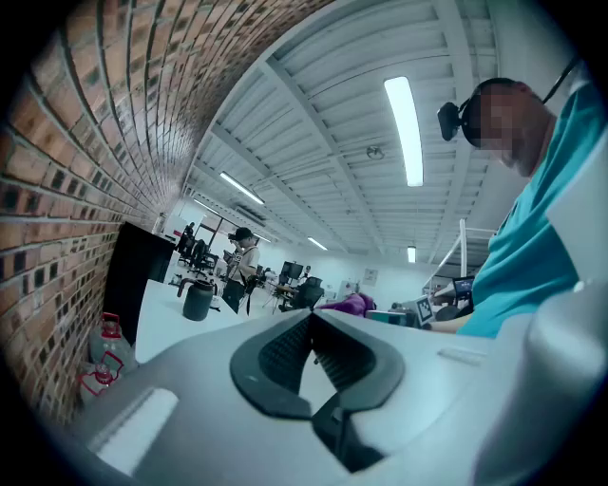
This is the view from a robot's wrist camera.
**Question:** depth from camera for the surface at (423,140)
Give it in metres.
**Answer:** 1.237 metres or so.

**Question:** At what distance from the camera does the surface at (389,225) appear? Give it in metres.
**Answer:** Depth: 3.208 metres.

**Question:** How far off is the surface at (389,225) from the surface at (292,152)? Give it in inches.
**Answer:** Close to 107.4 inches.

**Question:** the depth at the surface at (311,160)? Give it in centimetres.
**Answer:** Around 223.6 centimetres.

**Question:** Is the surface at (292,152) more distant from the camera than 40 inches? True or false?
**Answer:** True

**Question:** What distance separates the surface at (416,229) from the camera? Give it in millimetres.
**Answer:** Depth: 2919 millimetres.

